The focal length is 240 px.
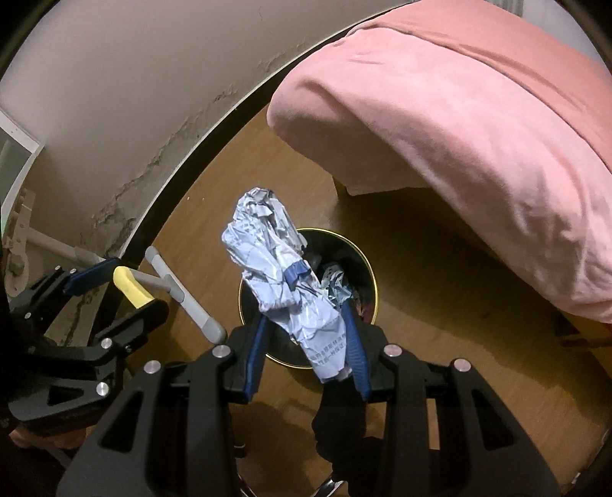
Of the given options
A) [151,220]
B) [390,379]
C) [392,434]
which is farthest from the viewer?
[151,220]

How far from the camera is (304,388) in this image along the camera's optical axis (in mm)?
556

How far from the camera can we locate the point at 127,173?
61.7 cm

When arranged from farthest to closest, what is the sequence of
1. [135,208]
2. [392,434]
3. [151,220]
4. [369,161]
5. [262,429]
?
[151,220]
[135,208]
[262,429]
[369,161]
[392,434]

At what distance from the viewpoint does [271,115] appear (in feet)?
1.073

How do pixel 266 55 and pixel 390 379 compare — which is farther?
pixel 266 55

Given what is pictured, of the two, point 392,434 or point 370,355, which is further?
point 370,355

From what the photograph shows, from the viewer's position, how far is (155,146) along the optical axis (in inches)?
25.85

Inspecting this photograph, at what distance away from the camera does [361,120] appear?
0.780ft

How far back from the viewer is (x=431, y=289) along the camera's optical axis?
54.9 cm

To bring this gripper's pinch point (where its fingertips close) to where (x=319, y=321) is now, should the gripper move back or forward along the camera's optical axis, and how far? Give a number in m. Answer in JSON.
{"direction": "back", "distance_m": 0.019}

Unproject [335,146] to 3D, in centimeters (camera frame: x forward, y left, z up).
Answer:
(31.2, -4.0, 14.9)

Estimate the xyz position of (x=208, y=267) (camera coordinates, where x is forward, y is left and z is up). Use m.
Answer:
(0.727, 0.325, -0.052)

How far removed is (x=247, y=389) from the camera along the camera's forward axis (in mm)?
63

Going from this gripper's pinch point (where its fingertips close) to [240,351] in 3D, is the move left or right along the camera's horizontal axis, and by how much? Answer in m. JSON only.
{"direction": "left", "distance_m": 0.026}

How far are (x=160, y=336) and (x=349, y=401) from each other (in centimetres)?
69.0

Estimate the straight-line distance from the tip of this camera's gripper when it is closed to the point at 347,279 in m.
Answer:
0.399

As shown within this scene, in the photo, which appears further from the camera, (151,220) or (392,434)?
(151,220)

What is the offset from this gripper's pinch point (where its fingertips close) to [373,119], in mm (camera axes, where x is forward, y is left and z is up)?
(101, -74, 187)

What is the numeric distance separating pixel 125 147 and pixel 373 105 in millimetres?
787

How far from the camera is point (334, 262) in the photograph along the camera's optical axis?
1.658ft

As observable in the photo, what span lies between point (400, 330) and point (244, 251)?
0.538m

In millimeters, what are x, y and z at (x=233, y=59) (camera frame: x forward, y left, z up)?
(667, 290, 764)

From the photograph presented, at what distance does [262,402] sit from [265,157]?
0.822 m

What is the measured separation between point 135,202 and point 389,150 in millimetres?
875

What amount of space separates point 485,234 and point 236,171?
0.819 meters

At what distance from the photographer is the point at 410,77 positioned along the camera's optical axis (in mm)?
237
